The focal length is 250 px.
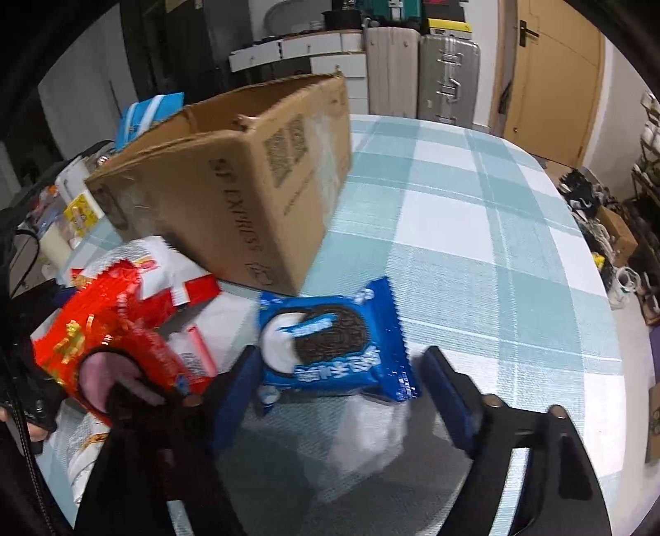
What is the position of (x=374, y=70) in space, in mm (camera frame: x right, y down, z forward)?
(202, -1333, 1138)

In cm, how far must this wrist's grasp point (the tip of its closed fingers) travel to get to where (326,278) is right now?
5.3

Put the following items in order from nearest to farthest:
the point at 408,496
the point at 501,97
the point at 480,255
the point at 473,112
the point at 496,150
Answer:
the point at 408,496 → the point at 480,255 → the point at 496,150 → the point at 473,112 → the point at 501,97

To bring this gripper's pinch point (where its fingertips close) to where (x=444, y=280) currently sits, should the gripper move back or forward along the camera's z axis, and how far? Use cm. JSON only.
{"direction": "forward", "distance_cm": 2.5}

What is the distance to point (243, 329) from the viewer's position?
141 millimetres

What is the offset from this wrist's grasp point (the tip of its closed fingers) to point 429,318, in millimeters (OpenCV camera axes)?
(49, -18, 10)

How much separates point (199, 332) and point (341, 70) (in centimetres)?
177.0

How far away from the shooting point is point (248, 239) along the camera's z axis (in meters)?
0.115

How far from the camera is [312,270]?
6.55 inches

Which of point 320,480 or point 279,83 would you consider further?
point 279,83

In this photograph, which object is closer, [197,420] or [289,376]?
[197,420]

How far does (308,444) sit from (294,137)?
0.145 m

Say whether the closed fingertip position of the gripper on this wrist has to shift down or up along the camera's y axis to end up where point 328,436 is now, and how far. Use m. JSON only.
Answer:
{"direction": "down", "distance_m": 0.035}

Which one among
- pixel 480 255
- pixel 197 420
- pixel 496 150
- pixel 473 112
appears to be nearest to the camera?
pixel 197 420

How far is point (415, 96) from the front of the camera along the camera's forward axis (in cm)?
120.6

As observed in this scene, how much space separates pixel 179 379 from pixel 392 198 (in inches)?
8.07

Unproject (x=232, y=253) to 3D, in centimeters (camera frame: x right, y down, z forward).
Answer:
(-6.0, -1.7, 13.0)

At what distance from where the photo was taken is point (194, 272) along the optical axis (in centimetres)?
14.2

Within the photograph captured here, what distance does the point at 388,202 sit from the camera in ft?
0.687

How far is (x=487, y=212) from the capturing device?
0.645 ft

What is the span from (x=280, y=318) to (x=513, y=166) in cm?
35.3

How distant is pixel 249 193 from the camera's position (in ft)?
0.299

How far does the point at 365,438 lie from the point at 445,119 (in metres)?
1.715

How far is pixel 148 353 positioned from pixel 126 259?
61 mm

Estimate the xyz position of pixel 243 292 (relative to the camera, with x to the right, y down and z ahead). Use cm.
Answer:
(-6.5, 0.4, 15.8)

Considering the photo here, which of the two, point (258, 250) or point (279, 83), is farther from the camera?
point (279, 83)

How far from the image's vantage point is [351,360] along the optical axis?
0.098 m
